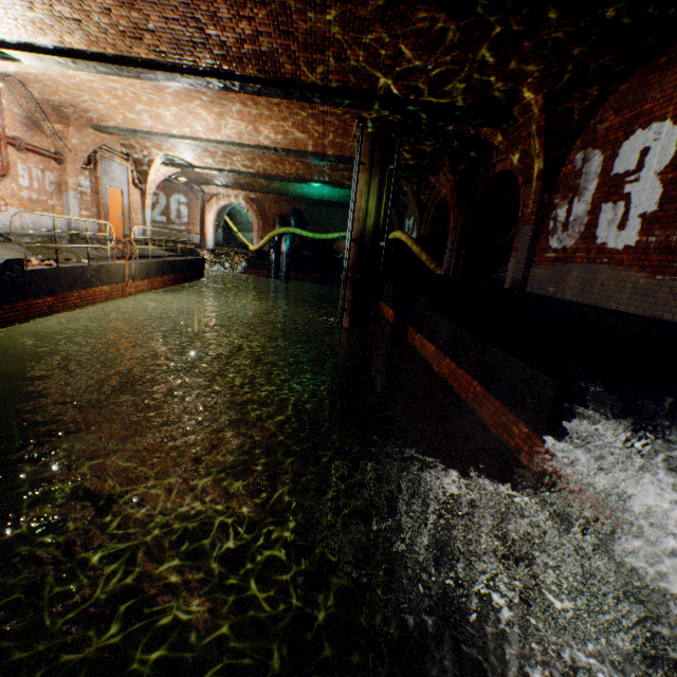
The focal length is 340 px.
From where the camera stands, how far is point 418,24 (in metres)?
5.36

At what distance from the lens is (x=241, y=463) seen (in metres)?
10.1

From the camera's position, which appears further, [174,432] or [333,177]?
[333,177]

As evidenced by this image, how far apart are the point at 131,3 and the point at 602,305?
9.45 metres

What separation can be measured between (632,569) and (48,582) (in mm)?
8806

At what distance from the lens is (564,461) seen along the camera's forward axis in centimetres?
368

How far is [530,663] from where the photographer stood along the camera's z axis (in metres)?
2.12

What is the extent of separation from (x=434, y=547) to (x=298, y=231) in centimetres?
2090

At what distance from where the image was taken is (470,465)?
5.75 meters

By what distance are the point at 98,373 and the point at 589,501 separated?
42.6ft

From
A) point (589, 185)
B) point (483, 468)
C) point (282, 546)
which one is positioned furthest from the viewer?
point (282, 546)

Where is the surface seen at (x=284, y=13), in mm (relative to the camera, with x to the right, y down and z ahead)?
(-870, -5195, 5406)

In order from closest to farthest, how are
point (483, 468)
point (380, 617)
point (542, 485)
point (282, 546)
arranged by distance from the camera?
point (542, 485) < point (483, 468) < point (380, 617) < point (282, 546)

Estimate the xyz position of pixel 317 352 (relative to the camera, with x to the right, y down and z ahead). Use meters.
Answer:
(-1.32, 0.91, 21.67)

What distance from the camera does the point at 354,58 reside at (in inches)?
245

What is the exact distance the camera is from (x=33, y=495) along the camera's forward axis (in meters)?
7.56

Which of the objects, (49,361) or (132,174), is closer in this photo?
(49,361)

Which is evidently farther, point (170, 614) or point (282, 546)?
point (282, 546)

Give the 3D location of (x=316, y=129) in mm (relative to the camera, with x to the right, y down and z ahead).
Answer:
(-668, -6432, 10422)

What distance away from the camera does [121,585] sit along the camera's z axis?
642 centimetres

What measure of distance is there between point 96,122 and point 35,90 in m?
1.67

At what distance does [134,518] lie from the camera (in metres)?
7.86

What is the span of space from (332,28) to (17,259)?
8.21 meters
